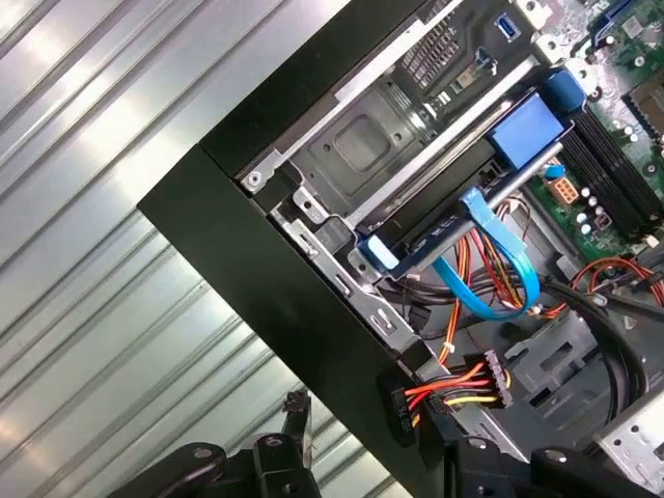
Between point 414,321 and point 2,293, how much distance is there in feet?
1.115

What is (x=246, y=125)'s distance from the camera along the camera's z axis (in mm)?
159

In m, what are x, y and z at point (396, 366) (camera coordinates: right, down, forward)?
(0.027, 0.048, 0.173)

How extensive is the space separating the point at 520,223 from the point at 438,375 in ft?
0.680

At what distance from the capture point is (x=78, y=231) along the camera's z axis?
33.8 cm

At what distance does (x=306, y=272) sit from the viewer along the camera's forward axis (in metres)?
0.168

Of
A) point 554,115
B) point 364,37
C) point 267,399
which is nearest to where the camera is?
point 364,37

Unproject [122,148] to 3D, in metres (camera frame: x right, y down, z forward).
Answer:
(-0.170, -0.086, 0.332)

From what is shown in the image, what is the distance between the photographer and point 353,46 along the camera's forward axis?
0.512 ft

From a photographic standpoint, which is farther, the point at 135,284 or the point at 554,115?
the point at 135,284

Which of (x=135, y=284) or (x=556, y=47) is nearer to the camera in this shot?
(x=556, y=47)

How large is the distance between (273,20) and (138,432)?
14.39 inches

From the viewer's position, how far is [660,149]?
322mm

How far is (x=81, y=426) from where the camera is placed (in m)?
0.356

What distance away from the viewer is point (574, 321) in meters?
0.293

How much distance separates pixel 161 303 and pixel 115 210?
8.6cm

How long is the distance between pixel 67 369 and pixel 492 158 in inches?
14.62

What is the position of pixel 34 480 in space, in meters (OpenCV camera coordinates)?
(-0.263, 0.201, 0.359)

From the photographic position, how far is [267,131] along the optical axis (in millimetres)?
159

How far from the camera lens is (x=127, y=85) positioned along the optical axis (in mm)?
326

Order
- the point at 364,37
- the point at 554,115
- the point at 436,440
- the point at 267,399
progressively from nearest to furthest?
the point at 436,440
the point at 364,37
the point at 554,115
the point at 267,399

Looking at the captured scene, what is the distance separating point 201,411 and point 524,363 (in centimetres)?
26.7

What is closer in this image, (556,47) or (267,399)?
(556,47)
